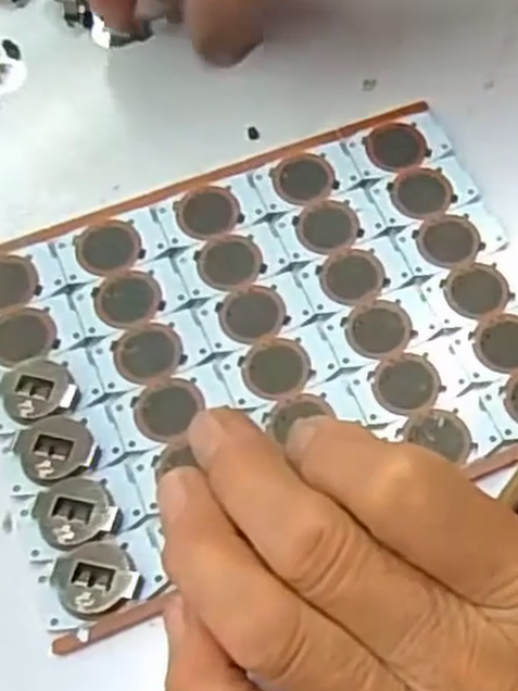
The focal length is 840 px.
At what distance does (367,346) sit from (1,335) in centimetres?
10.0

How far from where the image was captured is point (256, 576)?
176 millimetres

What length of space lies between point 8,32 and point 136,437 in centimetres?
15.8

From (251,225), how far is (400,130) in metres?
0.056

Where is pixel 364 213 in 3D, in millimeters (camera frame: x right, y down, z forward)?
(32, -38, 248)

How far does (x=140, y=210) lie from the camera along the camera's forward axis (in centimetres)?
25.5

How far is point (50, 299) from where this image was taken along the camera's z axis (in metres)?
0.245

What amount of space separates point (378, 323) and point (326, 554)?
3.13 inches

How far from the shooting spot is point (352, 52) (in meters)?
0.283

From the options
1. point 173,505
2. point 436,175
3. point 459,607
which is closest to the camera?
point 459,607

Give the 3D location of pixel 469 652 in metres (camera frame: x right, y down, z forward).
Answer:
(0.043, 0.063, 0.165)

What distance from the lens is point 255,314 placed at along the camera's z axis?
0.237 metres

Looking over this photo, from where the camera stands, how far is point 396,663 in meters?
0.168

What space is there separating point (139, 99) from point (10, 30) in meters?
0.053

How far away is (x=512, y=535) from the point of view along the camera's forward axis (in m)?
0.170

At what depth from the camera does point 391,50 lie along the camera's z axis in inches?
11.15

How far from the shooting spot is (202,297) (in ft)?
0.789

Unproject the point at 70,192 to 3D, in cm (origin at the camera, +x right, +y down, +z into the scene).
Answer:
(-5.6, -4.5, 26.7)

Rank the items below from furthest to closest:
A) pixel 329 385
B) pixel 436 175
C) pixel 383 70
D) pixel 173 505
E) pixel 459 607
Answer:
pixel 383 70, pixel 436 175, pixel 329 385, pixel 173 505, pixel 459 607

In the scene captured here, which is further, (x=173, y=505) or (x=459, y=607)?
(x=173, y=505)

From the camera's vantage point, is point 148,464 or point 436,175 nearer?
point 148,464

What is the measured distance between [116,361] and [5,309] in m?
0.036

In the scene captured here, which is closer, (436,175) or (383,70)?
(436,175)
